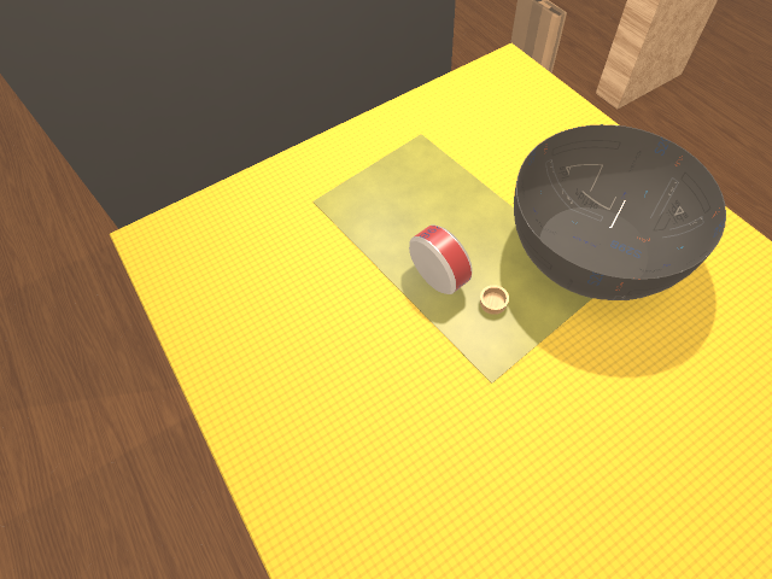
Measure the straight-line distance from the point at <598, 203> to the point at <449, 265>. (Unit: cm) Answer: 26.5
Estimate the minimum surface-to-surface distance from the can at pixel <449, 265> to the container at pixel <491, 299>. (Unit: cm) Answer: 2.1
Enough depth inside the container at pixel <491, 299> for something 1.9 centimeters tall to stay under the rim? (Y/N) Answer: N
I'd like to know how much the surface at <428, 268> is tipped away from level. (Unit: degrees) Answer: 90
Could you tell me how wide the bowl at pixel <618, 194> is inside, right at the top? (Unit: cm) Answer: 23.0
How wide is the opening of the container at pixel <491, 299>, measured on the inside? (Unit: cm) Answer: 2.9
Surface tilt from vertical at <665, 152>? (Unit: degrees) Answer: 3
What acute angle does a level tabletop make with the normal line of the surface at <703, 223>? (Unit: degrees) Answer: 13
